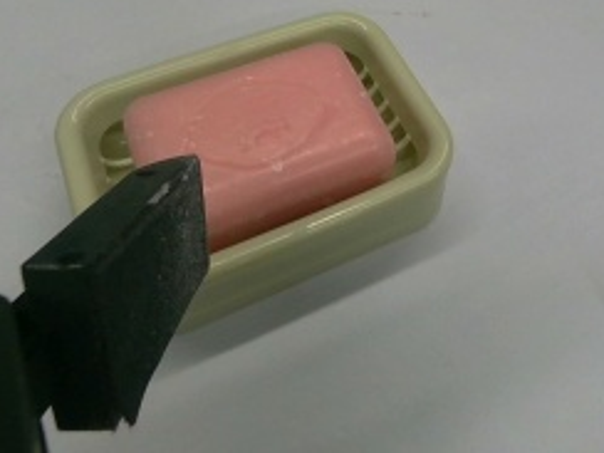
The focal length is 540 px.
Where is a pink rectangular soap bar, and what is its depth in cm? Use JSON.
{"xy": [276, 120], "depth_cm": 16.8}
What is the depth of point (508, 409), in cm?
17.0
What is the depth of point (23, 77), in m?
0.226
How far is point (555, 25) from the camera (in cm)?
25.9
